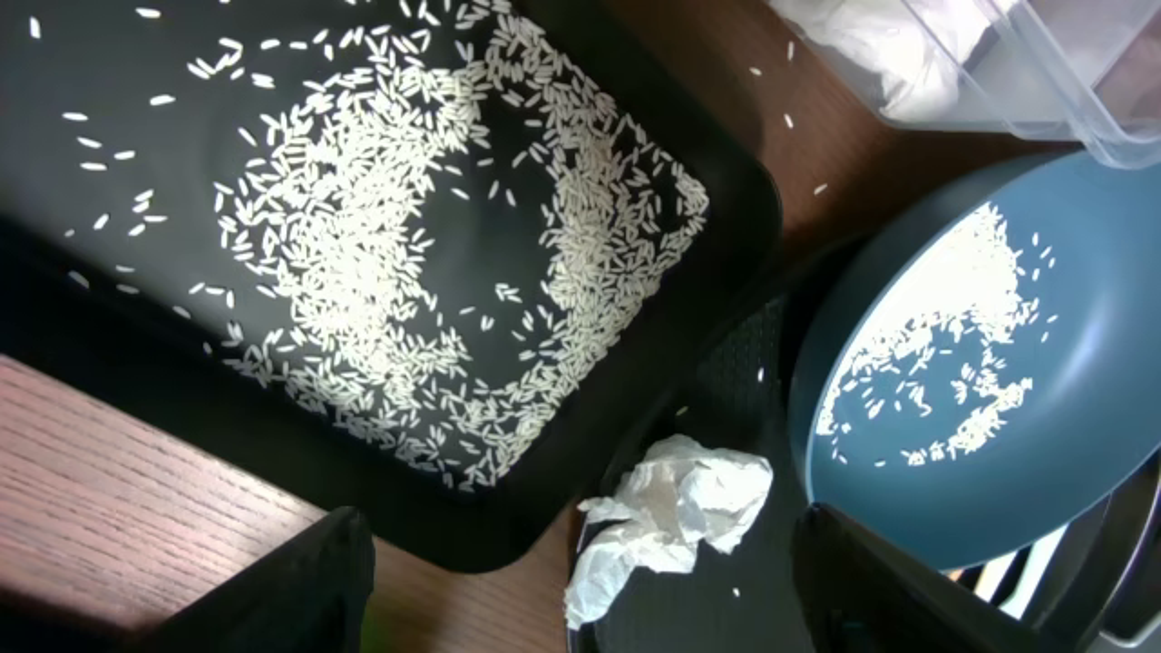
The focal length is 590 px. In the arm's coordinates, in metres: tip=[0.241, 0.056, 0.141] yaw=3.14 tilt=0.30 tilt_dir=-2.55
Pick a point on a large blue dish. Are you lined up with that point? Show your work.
Large blue dish: pixel (962, 510)
Spot straight below the gripper: (488, 311)
Error right in the picture ~ 0.235 m
Error up in the picture ~ -0.114 m
Picture right, in the arm's axes = (cos(yaw), sin(yaw)) = (cos(3.14), sin(3.14)) = (-1.000, 0.002)
Picture up, in the arm's axes = (-sin(yaw), cos(yaw)) = (-0.002, -1.000)
Move = error right * picture right + error up * picture up = 0.235 * (-1.000, 0.002) + (-0.114) * (-0.002, -1.000) = (-0.235, 0.114) m
Goal = tip + move = (0.241, 0.056) + (-0.235, 0.114) = (0.006, 0.170) m
Distance to move = sqrt((-0.235)**2 + 0.114**2) = 0.261 m
Lined up (within 0.02 m)? 0.261 >= 0.02, so no
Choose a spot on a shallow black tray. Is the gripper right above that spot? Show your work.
Shallow black tray: pixel (111, 343)
Spot straight below the gripper: (488, 311)
Error right in the picture ~ -0.126 m
Error up in the picture ~ -0.002 m
Picture right, in the arm's axes = (cos(yaw), sin(yaw)) = (cos(3.14), sin(3.14)) = (-1.000, 0.002)
Picture up, in the arm's axes = (-sin(yaw), cos(yaw)) = (-0.002, -1.000)
Move = error right * picture right + error up * picture up = -0.126 * (-1.000, 0.002) + (-0.002) * (-0.002, -1.000) = (0.126, 0.002) m
Goal = tip + move = (0.241, 0.056) + (0.126, 0.002) = (0.367, 0.058) m
Distance to move = sqrt(0.126**2 + 0.002**2) = 0.126 m
Lined up (within 0.02 m)? 0.126 >= 0.02, so no
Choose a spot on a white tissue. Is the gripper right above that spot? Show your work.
White tissue: pixel (692, 496)
Spot straight below the gripper: (488, 311)
Error right in the picture ~ 0.076 m
Error up in the picture ~ -0.074 m
Picture right, in the arm's axes = (cos(yaw), sin(yaw)) = (cos(3.14), sin(3.14)) = (-1.000, 0.002)
Picture up, in the arm's axes = (-sin(yaw), cos(yaw)) = (-0.002, -1.000)
Move = error right * picture right + error up * picture up = 0.076 * (-1.000, 0.002) + (-0.074) * (-0.002, -1.000) = (-0.076, 0.074) m
Goal = tip + move = (0.241, 0.056) + (-0.076, 0.074) = (0.165, 0.130) m
Distance to move = sqrt((-0.076)**2 + 0.074**2) = 0.106 m
Lined up (within 0.02 m)? 0.106 >= 0.02, so no
